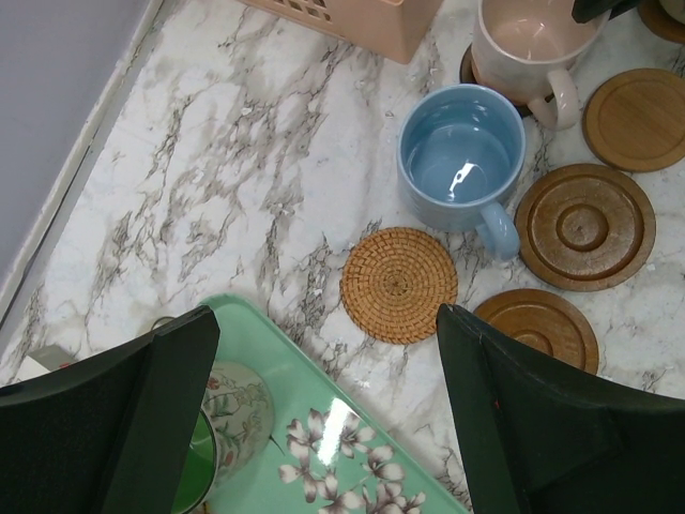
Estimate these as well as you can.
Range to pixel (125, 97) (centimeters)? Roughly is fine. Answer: 47
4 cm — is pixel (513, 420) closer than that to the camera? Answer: No.
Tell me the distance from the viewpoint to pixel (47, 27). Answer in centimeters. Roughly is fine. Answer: 41
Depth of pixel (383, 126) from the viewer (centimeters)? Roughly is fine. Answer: 41
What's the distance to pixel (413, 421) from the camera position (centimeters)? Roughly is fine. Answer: 38
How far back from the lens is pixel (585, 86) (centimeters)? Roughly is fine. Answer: 37
